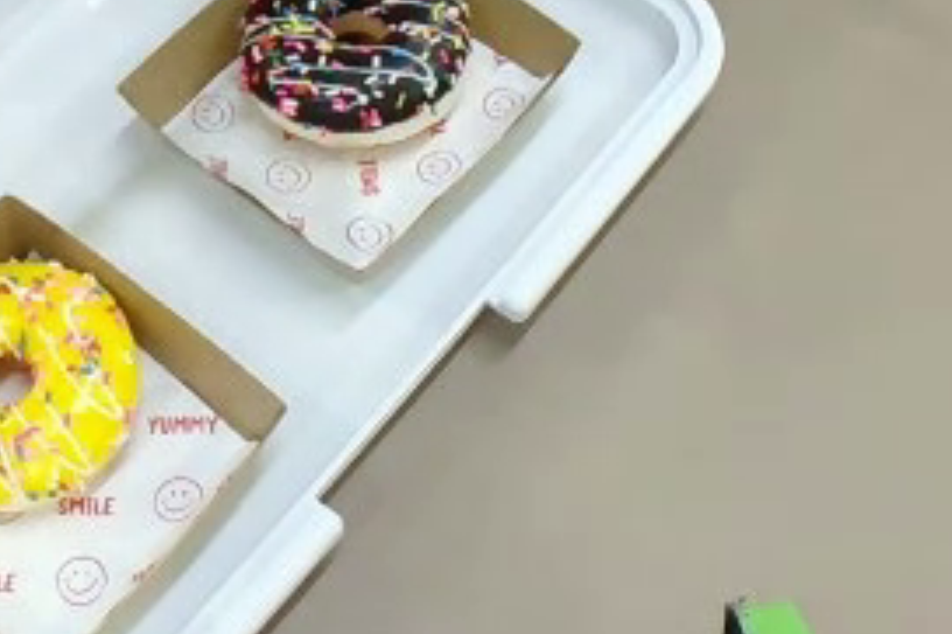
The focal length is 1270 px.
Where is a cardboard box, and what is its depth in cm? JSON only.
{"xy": [194, 68], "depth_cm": 51.6}
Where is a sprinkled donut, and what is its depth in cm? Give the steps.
Pixel: (358, 33)
Edges: (243, 45), (470, 45)
Size in the image = 470 - 243 = 227 px
True size ≈ 9.1 cm
Depth = focal length * true size / size in the image = 1270 * 9.1 / 227 = 50.9 cm
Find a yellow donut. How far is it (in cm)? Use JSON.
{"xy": [40, 320], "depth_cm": 44.3}
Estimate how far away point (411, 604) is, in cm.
43.3
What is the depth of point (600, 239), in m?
0.501
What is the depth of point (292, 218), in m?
0.491
